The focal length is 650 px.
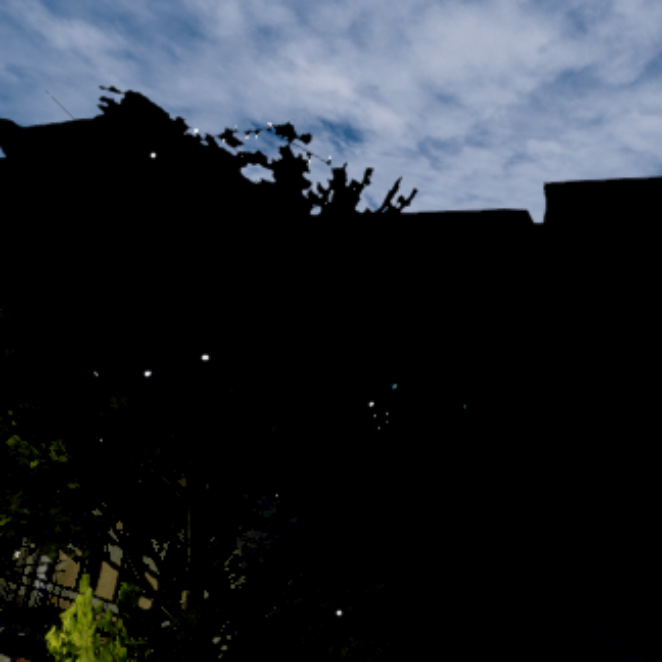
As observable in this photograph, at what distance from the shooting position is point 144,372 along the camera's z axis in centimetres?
620

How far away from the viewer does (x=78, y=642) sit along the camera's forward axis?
9018 mm

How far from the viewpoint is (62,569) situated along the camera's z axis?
13692 mm

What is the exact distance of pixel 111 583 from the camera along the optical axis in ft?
42.9

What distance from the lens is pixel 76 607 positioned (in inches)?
366
